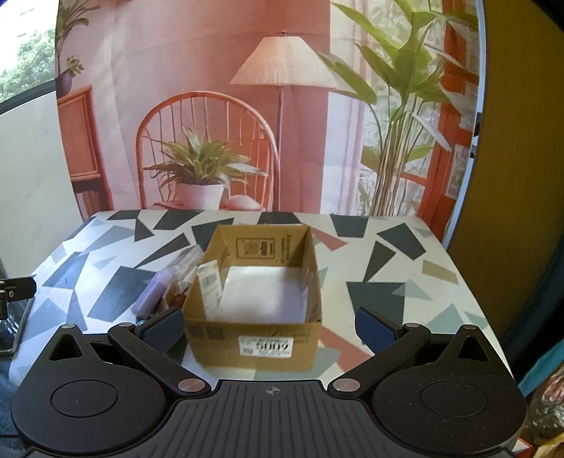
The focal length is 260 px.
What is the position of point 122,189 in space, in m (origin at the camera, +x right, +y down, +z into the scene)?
(-0.460, -0.184, 0.713)

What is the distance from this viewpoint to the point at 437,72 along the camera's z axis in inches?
17.15

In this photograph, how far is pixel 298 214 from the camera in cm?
70.2

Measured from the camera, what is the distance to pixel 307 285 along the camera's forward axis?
1.244 ft

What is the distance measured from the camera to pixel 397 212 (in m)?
0.671

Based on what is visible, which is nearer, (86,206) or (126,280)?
(126,280)

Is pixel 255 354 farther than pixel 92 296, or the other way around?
pixel 92 296

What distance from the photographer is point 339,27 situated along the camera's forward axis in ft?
1.357

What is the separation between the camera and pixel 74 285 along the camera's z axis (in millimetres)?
451

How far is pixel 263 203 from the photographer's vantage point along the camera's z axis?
2.263 feet

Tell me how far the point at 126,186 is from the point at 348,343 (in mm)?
729

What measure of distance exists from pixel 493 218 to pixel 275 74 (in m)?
0.649

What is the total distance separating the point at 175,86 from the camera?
0.527m

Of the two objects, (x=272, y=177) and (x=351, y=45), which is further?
(x=272, y=177)

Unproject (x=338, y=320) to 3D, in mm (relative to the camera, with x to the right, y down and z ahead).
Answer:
(110, 116, 408)

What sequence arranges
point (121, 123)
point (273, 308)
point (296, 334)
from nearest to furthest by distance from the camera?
point (296, 334) → point (273, 308) → point (121, 123)

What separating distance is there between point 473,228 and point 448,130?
27.5cm

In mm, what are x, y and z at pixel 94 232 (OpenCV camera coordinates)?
(-509, -48, 638)

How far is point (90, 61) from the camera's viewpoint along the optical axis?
1.534 feet

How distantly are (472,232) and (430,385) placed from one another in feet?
2.448

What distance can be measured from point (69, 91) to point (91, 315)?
2.269ft

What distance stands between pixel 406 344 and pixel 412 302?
1.391 ft

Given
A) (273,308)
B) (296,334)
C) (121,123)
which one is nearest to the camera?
(296,334)
